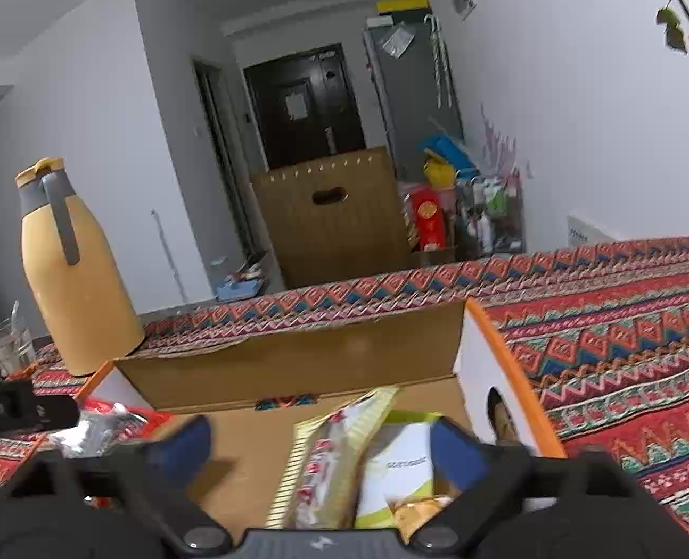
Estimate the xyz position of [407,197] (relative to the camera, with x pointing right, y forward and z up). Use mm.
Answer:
(300, 1850, 396)

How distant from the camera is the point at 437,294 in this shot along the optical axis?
1.575 feet

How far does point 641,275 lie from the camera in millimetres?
408

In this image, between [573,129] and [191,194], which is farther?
[191,194]

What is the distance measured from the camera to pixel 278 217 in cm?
105.0

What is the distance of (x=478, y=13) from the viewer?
1.60 m

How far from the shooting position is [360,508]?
0.19 meters

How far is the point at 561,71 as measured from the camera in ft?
3.47

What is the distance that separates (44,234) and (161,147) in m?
2.34

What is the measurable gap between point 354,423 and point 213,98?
3890 millimetres

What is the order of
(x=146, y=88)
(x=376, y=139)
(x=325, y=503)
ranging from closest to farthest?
1. (x=325, y=503)
2. (x=146, y=88)
3. (x=376, y=139)

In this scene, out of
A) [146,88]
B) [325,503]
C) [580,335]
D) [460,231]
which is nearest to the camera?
[325,503]

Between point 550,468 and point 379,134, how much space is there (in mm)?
4747

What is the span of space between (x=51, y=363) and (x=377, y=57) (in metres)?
2.79

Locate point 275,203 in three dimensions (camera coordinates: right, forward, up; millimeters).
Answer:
(-185, 1049, 206)

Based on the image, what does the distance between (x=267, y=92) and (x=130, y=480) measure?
4913 millimetres

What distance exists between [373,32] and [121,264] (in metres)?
2.58

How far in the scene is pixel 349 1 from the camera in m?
3.64

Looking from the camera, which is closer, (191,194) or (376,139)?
(191,194)

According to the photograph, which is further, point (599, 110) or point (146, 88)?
point (146, 88)

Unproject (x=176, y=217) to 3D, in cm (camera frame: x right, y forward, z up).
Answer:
(-116.4, 258.7, 46.1)

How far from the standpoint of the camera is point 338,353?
12.23 inches

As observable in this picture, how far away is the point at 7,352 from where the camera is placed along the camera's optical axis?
472 mm
